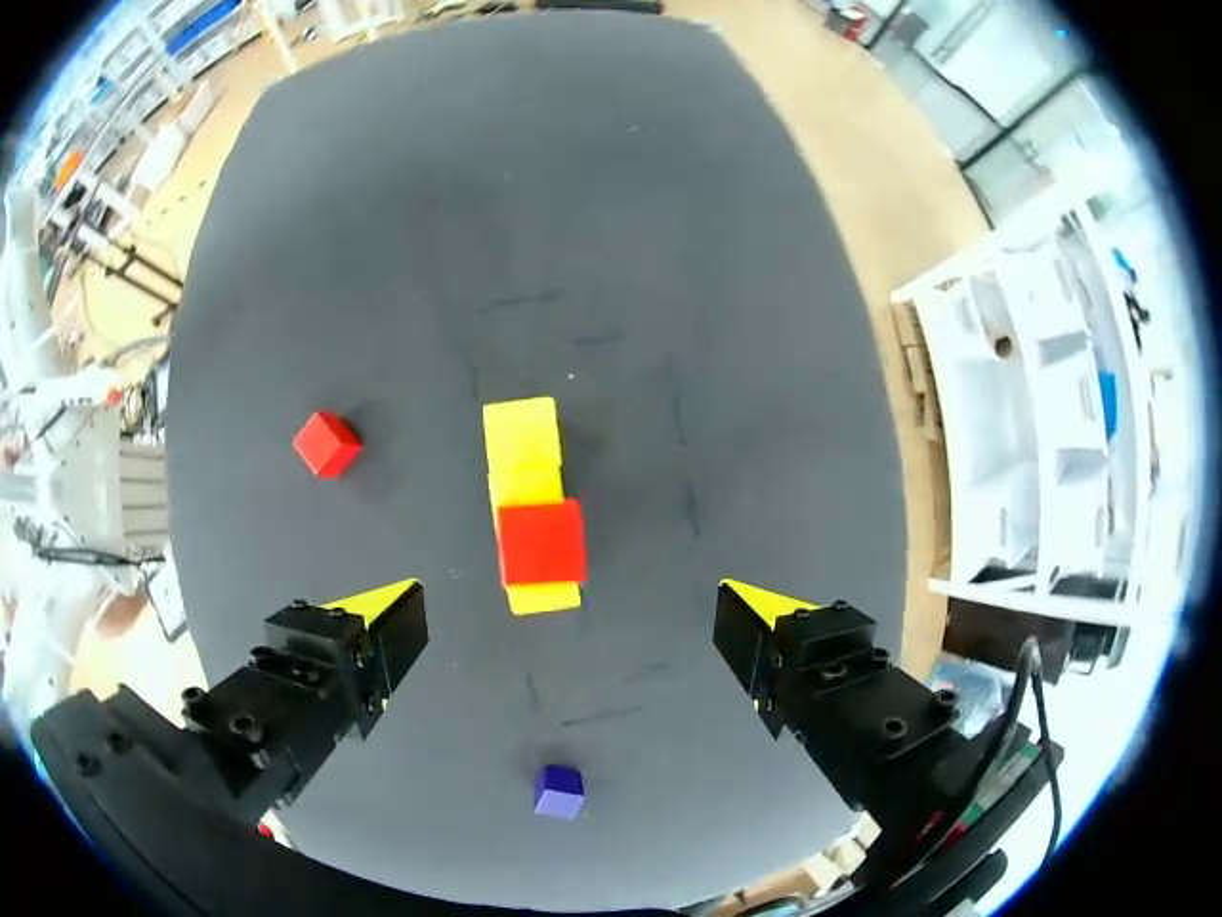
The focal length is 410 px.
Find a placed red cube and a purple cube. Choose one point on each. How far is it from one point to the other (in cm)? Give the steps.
Placed red cube: at (541, 539), depth ≈ 16.1 cm
Purple cube: at (558, 784), depth ≈ 21.5 cm
Offset in the image plane ≈ 20.7 cm
Depth offset = 21.5 - 16.1 = 5.4 cm
Straight-line distance = sqrt(offset in the image plane^2 + depth offset^2) = sqrt(20.7^2 + 5.4^2) = 21.4 cm
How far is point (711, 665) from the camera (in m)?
0.255
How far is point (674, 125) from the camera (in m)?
0.293
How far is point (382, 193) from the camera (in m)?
0.263
